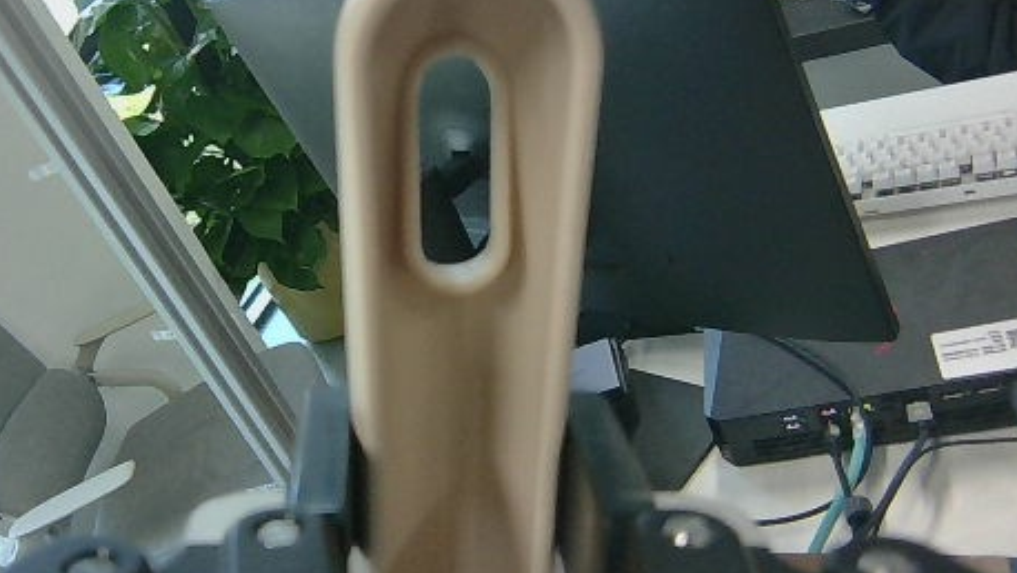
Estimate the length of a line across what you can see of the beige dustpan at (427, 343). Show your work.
Physical size ≈ 3.0 cm
Endpoints: (349, 343), (571, 343)
Size in pixels = 571 - 349 = 222 px
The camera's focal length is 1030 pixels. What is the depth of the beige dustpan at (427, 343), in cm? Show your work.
Depth = focal length · physical size / size in pixels = 1030 · 3.0 / 222 = 13.9 cm
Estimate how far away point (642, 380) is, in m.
0.962
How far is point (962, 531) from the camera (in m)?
0.687
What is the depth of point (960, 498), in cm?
71.1
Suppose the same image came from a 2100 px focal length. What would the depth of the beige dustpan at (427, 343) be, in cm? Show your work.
Depth = focal length · physical size / size in pixels = 2100 · 3.0 / 222 = 28.4 cm
